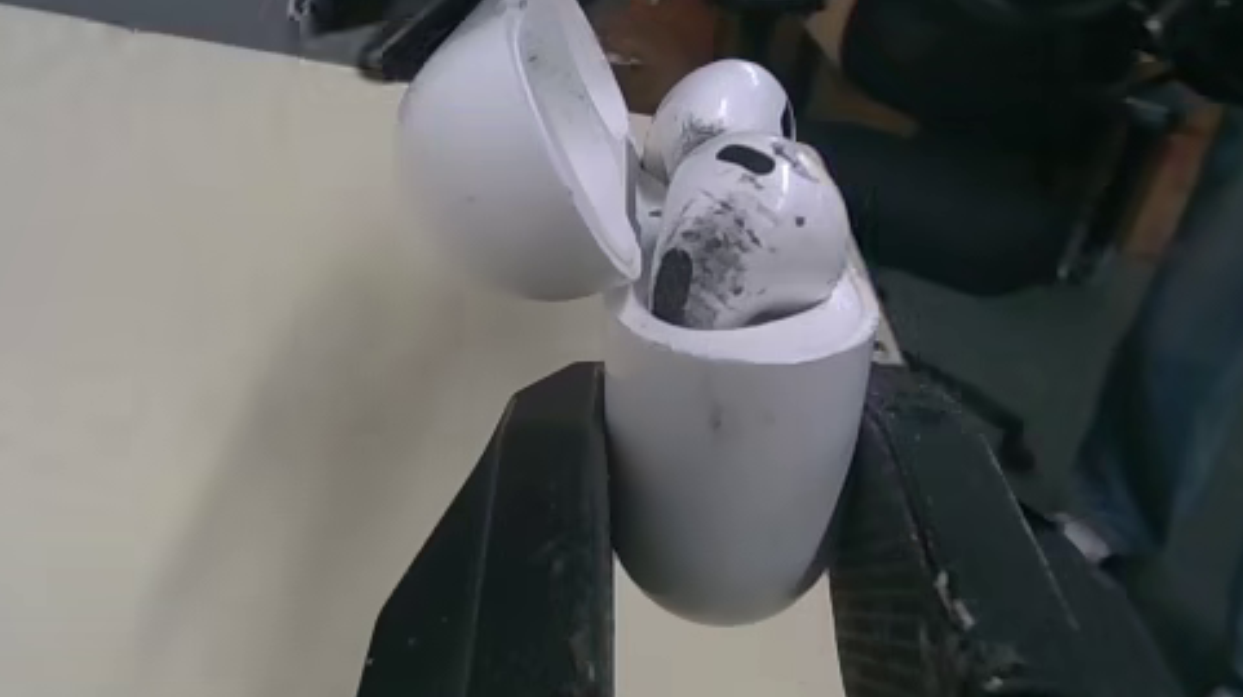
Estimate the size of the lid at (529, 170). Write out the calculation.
Physical size ≈ 2.5 cm
Edge pixels: (462, 25), (588, 296)
Size in pixels = sqrt((588 - 462)^2 + (296 - 25)^2) = 299 px
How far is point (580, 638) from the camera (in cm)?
6.2
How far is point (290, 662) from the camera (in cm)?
20.0
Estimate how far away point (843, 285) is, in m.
0.08
